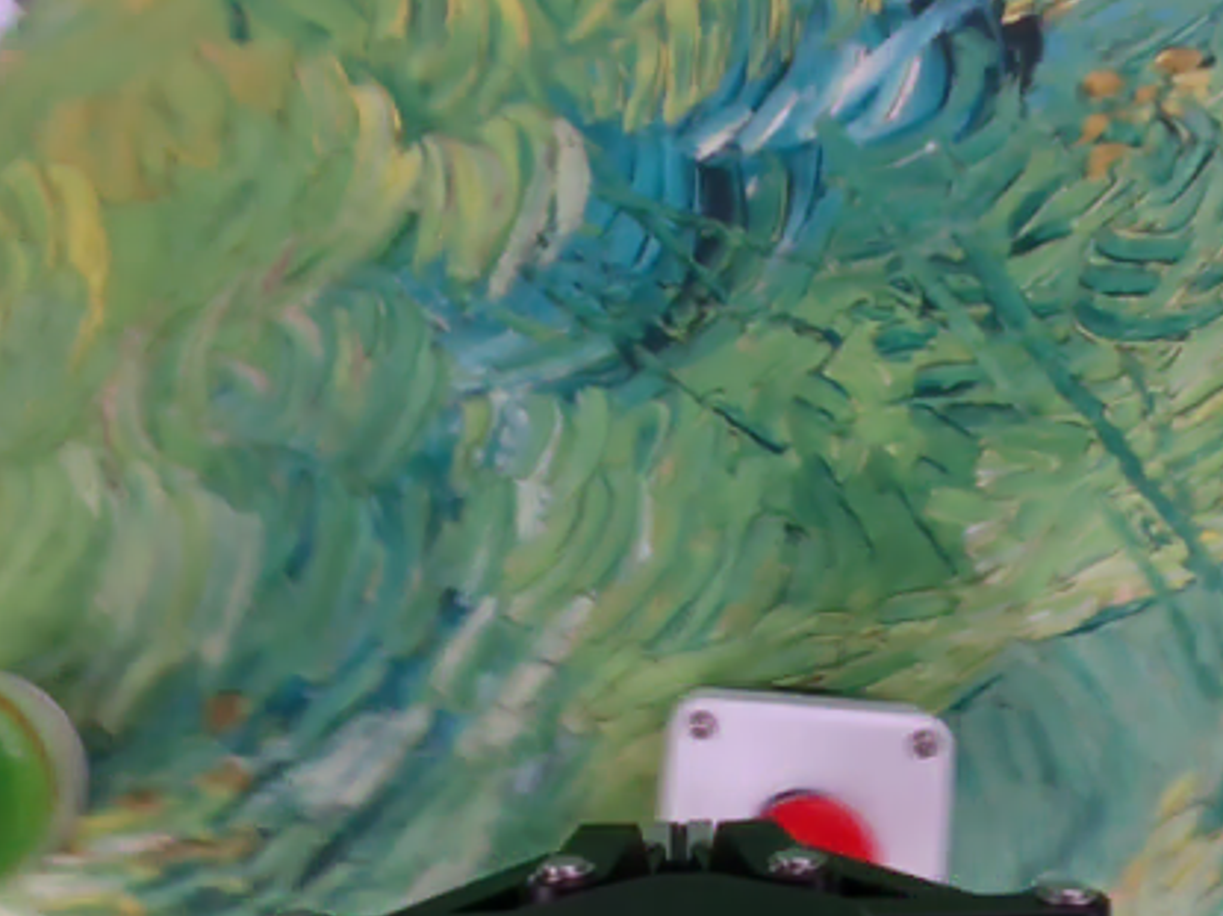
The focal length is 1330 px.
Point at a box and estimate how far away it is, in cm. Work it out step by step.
Position in the image: (773, 752)
Endpoints: (668, 736), (949, 799)
Size in the image = √((949 - 668)² + (799 - 736)²) = 288 px
True size ≈ 7.4 cm
Depth = focal length × true size / size in the image = 1330 × 7.4 / 288 = 34.2 cm
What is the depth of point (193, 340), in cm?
42.3
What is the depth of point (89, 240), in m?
0.426
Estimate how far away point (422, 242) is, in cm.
42.4
